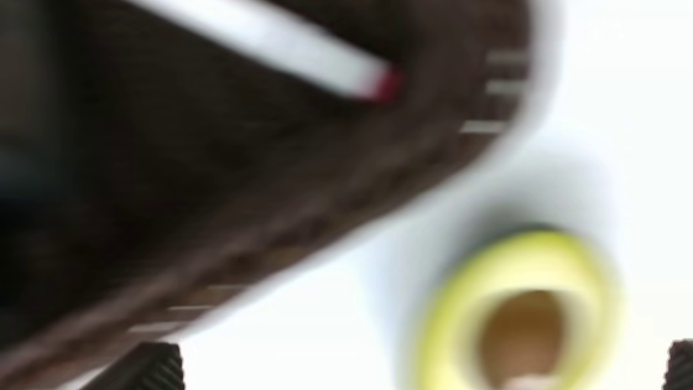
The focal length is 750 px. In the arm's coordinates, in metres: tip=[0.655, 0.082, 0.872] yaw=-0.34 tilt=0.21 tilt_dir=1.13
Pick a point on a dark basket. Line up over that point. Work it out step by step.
Dark basket: pixel (224, 169)
Where the gripper would land: (402, 182)
Error right in the picture ≈ -0.060 m
Error up in the picture ≈ 0.008 m
Picture right, in the arm's axes = (cos(yaw), sin(yaw)) = (cos(-0.34), sin(-0.34)) = (0.943, -0.333)
Picture up, in the arm's axes = (-sin(yaw), cos(yaw)) = (0.333, 0.943)
Move = error right · picture right + error up · picture up = -0.060 · (0.943, -0.333) + 0.008 · (0.333, 0.943) = (-0.054, 0.028) m
Goal = tip + move = (0.655, 0.082) + (-0.054, 0.028) = (0.601, 0.110) m
Length of the move = √((-0.054)² + 0.028²) = 0.061 m
Already lined up (within 0.02 m)? 0.061 ≥ 0.02, so no
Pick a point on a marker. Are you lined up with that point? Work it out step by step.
Marker: pixel (210, 8)
Where the gripper would land: (402, 182)
Error right in the picture ≈ -0.061 m
Error up in the picture ≈ 0.062 m
Picture right, in the arm's axes = (cos(yaw), sin(yaw)) = (cos(-0.34), sin(-0.34)) = (0.943, -0.333)
Picture up, in the arm's axes = (-sin(yaw), cos(yaw)) = (0.333, 0.943)
Move = error right · picture right + error up · picture up = -0.061 · (0.943, -0.333) + 0.062 · (0.333, 0.943) = (-0.037, 0.079) m
Goal = tip + move = (0.655, 0.082) + (-0.037, 0.079) = (0.618, 0.161) m
Length of the move = √((-0.037)² + 0.079²) = 0.087 m
Lined up (within 0.02 m)? 0.087 ≥ 0.02, so no
